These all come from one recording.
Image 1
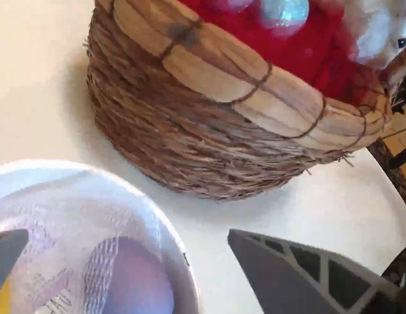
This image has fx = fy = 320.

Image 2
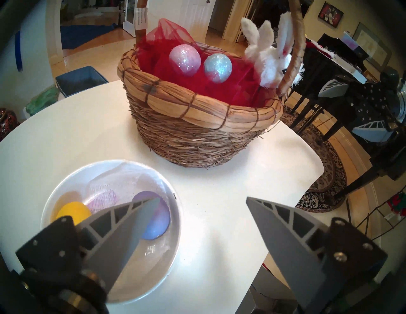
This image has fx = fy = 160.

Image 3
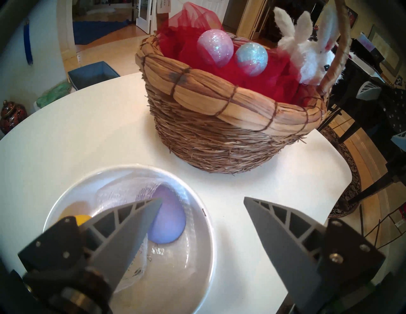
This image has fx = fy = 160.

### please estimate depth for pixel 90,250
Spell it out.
five centimetres

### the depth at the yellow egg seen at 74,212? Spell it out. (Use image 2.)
thirteen centimetres

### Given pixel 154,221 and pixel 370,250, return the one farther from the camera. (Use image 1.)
pixel 370,250

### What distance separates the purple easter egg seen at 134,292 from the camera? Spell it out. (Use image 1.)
fifteen centimetres

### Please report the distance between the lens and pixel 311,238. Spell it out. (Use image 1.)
thirty centimetres

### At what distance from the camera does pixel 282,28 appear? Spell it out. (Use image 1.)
twenty-two centimetres

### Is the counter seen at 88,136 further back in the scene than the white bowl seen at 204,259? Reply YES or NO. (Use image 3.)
YES

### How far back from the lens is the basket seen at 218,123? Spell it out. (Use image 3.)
thirteen centimetres

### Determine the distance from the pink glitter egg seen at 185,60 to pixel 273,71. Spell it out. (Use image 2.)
twelve centimetres

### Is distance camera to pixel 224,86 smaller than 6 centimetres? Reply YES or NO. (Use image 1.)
NO

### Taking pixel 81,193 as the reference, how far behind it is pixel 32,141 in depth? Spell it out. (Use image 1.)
five centimetres

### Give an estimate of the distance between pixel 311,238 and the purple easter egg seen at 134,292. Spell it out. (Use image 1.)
twenty centimetres

